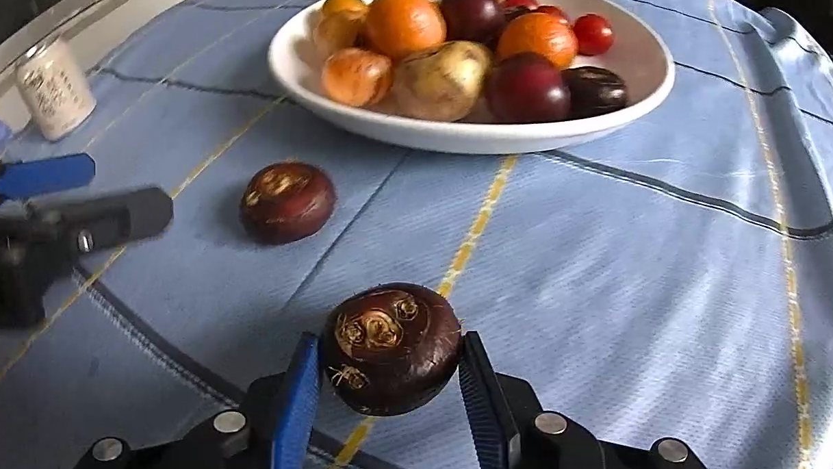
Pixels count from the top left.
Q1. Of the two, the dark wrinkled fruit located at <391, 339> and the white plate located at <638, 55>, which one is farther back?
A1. the white plate

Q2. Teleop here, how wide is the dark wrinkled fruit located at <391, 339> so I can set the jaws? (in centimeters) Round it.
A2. around 4 cm

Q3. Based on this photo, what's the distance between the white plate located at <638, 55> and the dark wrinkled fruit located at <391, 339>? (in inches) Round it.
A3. around 10 in

